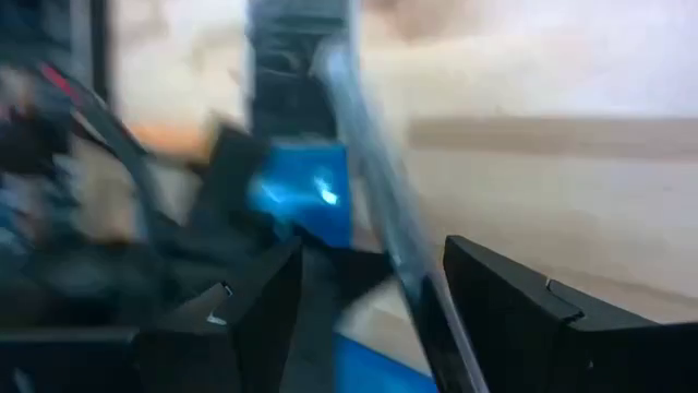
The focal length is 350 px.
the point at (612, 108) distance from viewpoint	15cm
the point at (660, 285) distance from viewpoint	15cm
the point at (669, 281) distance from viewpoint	15cm
